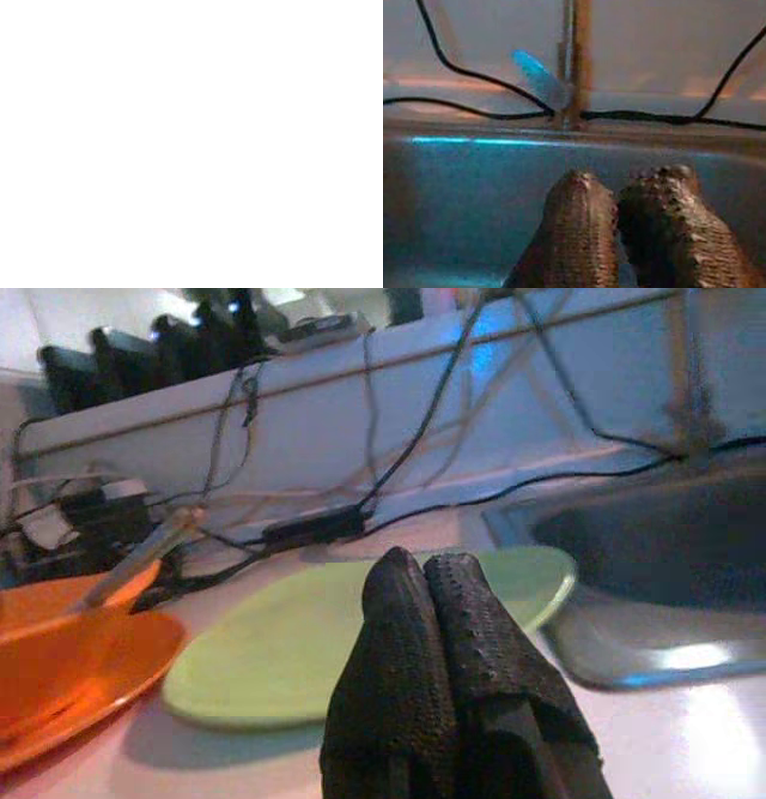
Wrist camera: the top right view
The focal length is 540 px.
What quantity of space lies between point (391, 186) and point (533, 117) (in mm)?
168

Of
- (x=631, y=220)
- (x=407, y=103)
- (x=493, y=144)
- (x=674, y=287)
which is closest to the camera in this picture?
(x=674, y=287)

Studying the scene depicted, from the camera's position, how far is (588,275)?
2.66 inches

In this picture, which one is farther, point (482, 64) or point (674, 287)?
point (482, 64)

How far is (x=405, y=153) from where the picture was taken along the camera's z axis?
521 mm

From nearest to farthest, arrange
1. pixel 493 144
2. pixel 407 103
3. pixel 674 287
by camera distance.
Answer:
pixel 674 287 < pixel 493 144 < pixel 407 103

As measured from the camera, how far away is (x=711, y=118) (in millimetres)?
604

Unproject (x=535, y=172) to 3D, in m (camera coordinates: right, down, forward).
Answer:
(-0.039, 0.028, 0.531)

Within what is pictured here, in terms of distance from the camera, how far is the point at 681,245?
0.073m

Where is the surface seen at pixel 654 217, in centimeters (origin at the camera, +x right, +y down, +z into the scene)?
(1.3, 1.2, 8.4)

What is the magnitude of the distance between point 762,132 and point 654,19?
17.3 cm

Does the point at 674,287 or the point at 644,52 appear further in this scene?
the point at 644,52

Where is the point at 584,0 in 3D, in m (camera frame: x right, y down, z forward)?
(0.011, -0.153, 0.577)

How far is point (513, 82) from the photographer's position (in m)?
0.597

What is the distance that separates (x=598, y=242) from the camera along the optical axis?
0.075 metres

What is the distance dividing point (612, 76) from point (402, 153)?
0.804 ft

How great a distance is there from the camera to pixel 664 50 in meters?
0.600

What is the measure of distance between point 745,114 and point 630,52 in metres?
0.148

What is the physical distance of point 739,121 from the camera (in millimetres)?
605

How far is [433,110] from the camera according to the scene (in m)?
0.606

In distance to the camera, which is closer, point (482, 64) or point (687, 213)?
point (687, 213)

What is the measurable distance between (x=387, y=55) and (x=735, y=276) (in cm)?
60.1
